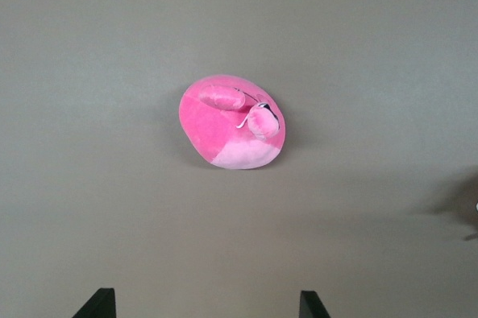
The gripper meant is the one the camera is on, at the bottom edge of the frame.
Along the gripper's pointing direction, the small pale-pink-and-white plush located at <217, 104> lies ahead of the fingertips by 271 millimeters.
